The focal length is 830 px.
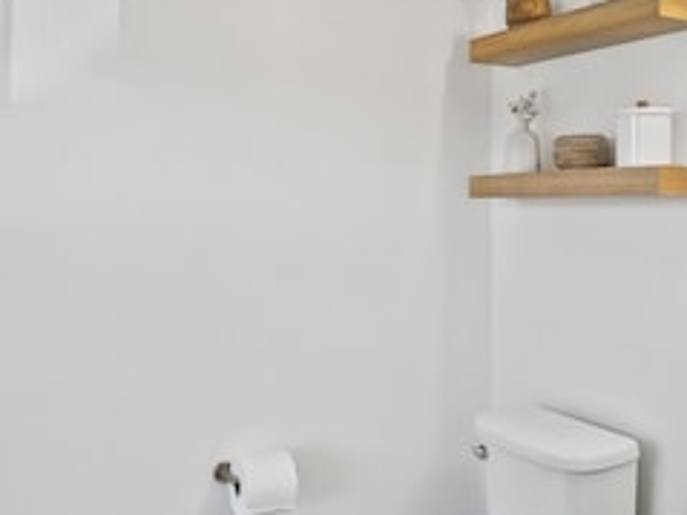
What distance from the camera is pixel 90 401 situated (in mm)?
1846

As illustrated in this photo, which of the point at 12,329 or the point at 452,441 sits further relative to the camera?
the point at 452,441

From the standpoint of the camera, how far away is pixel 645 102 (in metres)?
1.82

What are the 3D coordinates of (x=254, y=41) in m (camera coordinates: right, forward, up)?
(-0.20, 1.98, 0.52)

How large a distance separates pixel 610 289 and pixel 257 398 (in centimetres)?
88

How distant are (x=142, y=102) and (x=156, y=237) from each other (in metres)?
0.30

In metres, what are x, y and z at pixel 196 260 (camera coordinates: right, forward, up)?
(-0.33, 1.94, 0.00)

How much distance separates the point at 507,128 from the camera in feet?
7.49

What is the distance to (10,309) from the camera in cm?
177

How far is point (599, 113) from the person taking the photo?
77.4 inches

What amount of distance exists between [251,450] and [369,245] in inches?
22.8

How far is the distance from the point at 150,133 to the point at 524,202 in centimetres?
99

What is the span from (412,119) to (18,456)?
122cm

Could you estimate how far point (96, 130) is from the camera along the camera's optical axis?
6.00 feet

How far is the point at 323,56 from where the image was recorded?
81.2 inches

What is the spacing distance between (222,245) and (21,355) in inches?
18.9

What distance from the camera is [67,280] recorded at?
5.95 ft

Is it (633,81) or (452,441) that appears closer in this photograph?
(633,81)

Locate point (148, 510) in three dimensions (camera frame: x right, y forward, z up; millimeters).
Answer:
(-423, 1907, -555)

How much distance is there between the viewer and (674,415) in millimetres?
1774
